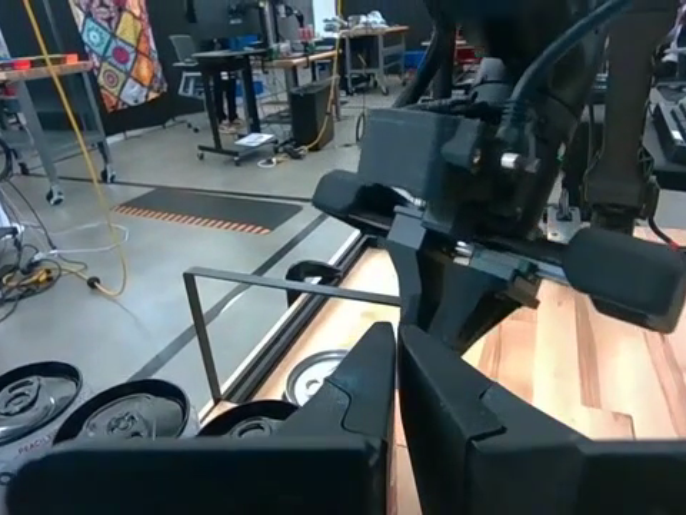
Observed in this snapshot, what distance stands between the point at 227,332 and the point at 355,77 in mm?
4521

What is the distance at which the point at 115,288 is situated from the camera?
97.97 inches

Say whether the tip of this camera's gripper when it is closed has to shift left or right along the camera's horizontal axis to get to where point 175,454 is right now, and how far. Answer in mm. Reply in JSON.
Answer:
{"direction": "left", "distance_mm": 25}

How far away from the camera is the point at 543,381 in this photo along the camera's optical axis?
47.1cm

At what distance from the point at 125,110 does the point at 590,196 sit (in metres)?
5.746

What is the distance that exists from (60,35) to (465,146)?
18.180 ft

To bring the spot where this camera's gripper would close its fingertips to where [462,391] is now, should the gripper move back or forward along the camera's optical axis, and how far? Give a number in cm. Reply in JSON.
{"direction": "back", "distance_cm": 3.9}

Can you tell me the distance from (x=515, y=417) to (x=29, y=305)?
2.844 metres

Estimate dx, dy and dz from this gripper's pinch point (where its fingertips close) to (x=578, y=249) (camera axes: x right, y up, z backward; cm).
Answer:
(7.9, 2.3, -6.9)

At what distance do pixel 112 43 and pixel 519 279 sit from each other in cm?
600.8

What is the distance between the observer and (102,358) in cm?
195.2

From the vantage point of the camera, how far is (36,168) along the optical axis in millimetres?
4172

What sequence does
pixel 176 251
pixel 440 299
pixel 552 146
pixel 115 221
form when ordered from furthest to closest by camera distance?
pixel 115 221
pixel 176 251
pixel 440 299
pixel 552 146

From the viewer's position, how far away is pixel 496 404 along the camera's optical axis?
6.6cm

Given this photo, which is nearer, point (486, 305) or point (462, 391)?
point (462, 391)

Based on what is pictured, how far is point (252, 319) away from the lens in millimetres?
2118

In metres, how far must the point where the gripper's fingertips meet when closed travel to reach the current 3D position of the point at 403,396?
0.020

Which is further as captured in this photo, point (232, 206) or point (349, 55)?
point (349, 55)

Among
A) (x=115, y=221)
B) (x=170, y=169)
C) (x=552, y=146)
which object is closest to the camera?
(x=552, y=146)

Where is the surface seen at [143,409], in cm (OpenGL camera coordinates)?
(-8.7, -6.7, -20.3)

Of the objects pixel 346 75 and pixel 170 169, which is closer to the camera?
pixel 170 169

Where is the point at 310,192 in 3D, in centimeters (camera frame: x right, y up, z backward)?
(-24.3, 49.6, -355.4)

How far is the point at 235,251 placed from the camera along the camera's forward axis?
2.784 metres

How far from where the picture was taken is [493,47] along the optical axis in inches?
7.71

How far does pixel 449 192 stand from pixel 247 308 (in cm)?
210.4

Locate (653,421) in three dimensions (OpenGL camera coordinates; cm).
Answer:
(28.7, -15.1, -41.5)

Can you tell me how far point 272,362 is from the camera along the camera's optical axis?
1.719ft
